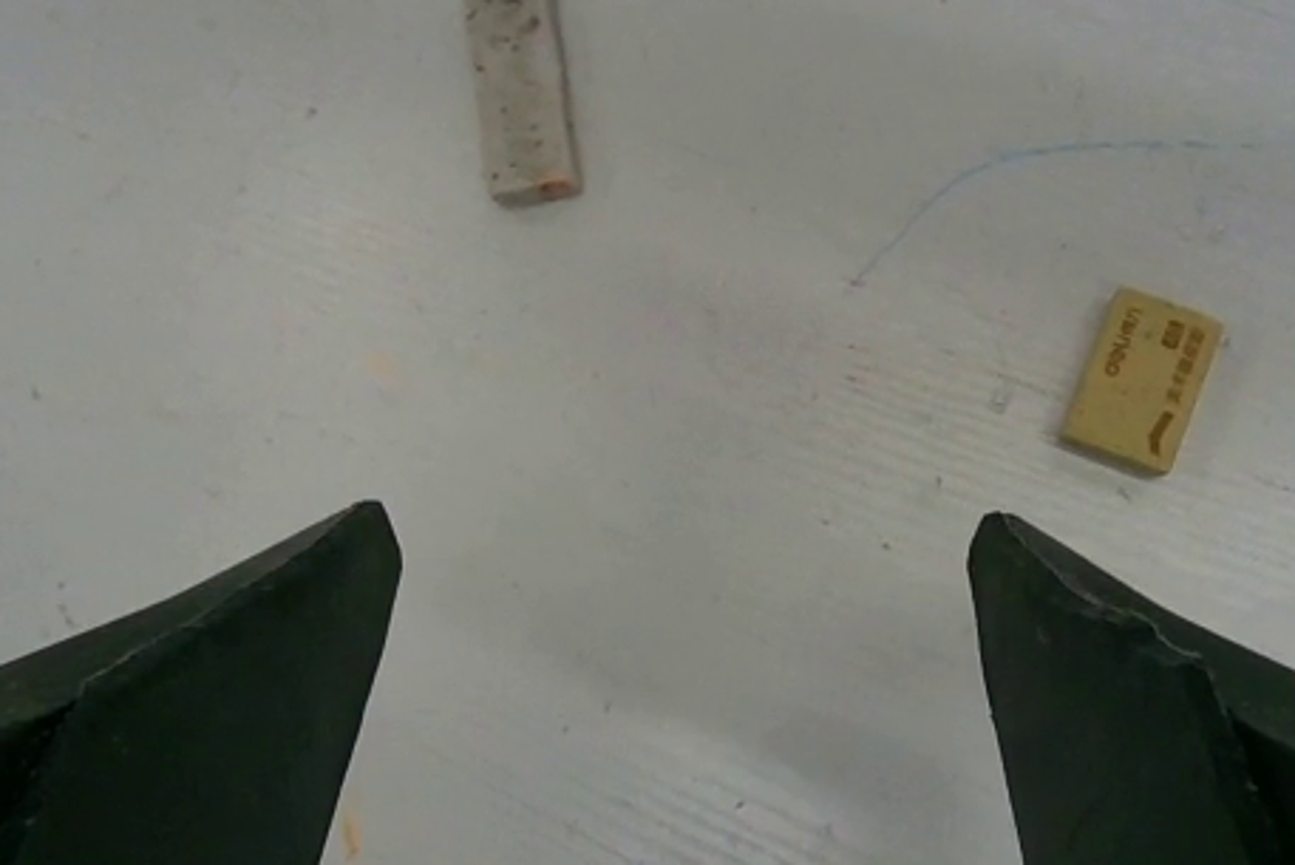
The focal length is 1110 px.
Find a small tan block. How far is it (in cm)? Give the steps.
Pixel: (1157, 344)
Endpoints: (1112, 458), (1171, 305)
Size in the image = √((1171 - 1112)² + (458 - 305)²) = 164 px
Real size ≈ 3.3 cm
Distance = focal length × real size / size in the image = 1110 × 3.3 / 164 = 22.3 cm
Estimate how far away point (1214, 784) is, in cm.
7.9
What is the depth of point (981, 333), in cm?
23.8
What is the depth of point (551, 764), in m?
0.24
